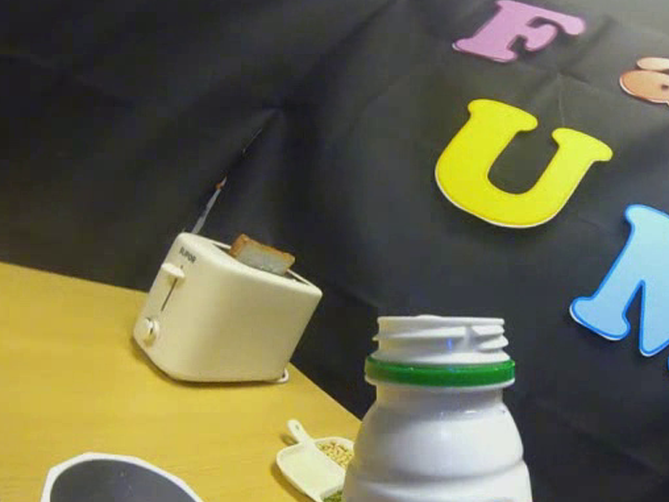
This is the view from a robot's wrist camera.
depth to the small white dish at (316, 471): 36.7 cm
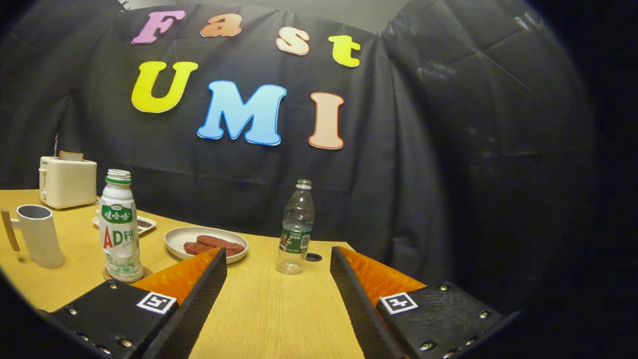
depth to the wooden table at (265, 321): 22.7 cm
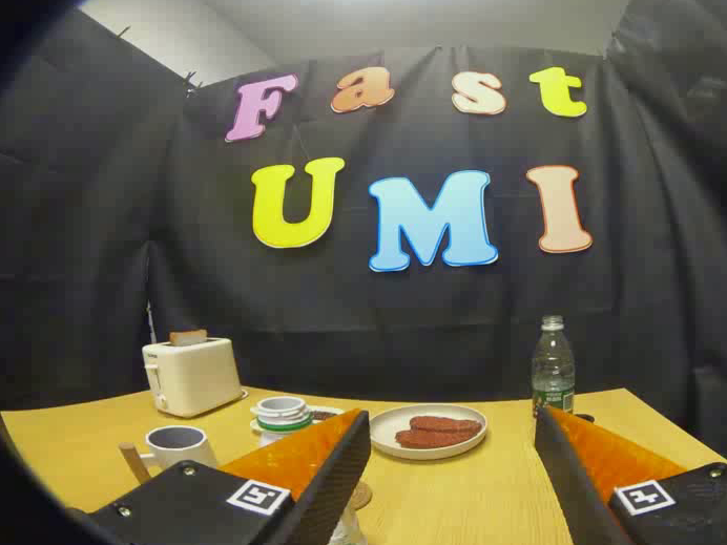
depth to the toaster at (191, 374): 61.3 cm
